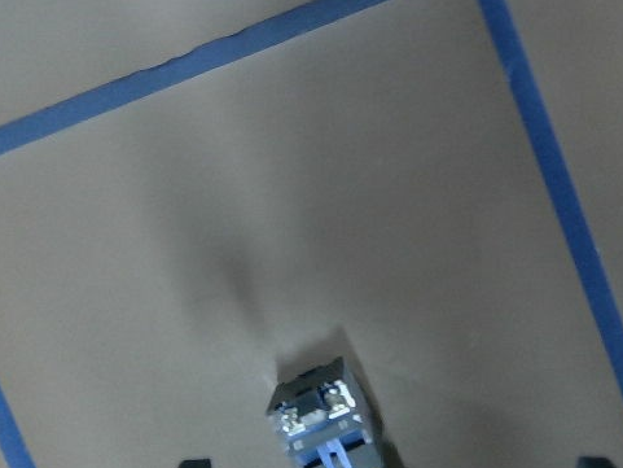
Prompt: Tell me the distance from the camera to the point at 176,99. Answer in a sentence.
Response: It's 0.234 metres away.

Prompt: Tell me the distance from the camera to the point at 35,354. Answer in a sentence.
Response: It's 0.243 metres away.

Prompt: Tell me the distance from the camera to the point at 614,70. Answer in a sentence.
Response: It's 0.223 metres away.

